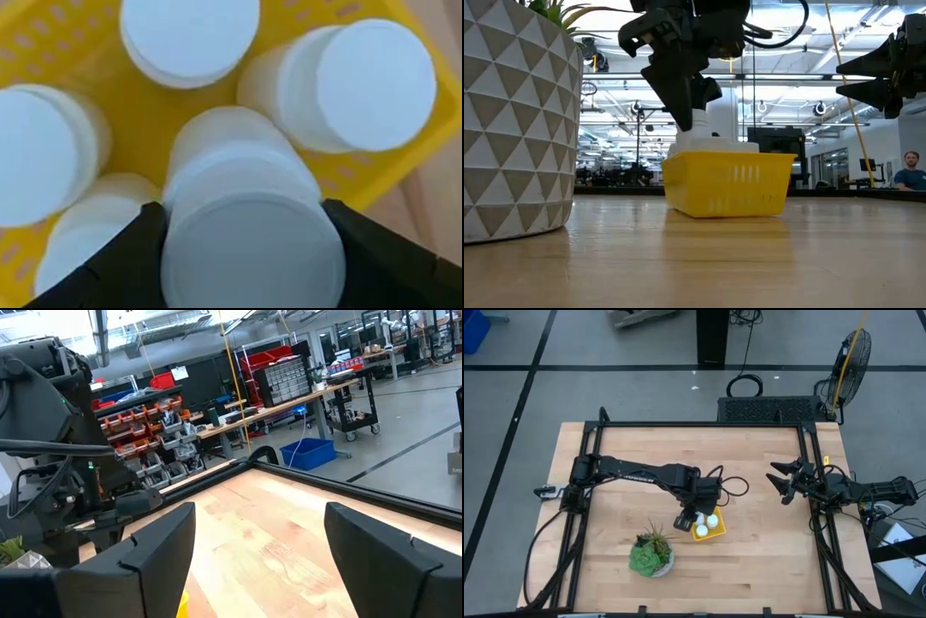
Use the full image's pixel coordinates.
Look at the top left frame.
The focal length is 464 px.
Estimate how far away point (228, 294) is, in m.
0.09
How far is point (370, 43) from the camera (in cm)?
11.8
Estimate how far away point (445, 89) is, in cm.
13.7
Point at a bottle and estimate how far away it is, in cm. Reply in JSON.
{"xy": [250, 250], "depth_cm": 8.7}
